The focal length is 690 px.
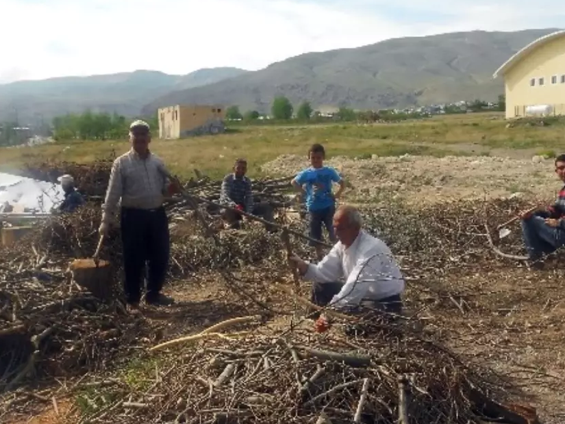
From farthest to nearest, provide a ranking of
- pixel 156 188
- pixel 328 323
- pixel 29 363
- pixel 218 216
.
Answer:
pixel 218 216
pixel 156 188
pixel 29 363
pixel 328 323

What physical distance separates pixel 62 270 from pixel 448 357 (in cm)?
397

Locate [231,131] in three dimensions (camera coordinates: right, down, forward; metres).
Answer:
(-3.73, -5.90, 50.30)

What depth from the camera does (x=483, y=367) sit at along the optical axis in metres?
4.92

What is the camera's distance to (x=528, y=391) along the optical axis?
4.61m

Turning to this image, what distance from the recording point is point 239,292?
601 cm

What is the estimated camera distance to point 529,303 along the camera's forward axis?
6531 millimetres

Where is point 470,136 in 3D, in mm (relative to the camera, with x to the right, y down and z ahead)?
(8482, -3417, 31300)

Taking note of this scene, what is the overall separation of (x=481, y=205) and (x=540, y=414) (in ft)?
17.6

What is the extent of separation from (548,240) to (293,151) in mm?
20265

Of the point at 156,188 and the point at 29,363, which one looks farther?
the point at 156,188

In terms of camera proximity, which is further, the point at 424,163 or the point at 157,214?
the point at 424,163

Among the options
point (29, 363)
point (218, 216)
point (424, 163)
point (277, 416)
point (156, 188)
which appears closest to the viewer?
point (277, 416)

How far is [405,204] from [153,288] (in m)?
6.57

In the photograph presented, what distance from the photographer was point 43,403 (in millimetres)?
4638

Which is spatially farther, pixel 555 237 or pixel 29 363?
pixel 555 237

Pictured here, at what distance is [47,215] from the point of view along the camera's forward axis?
890 centimetres

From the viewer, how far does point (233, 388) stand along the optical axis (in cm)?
349

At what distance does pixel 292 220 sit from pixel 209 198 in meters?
1.56

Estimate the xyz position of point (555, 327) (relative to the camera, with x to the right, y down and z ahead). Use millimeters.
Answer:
(2293, 964, 5889)

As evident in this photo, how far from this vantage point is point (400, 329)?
13.4ft

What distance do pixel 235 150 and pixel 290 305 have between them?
24.6 metres

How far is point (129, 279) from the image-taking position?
20.9 ft
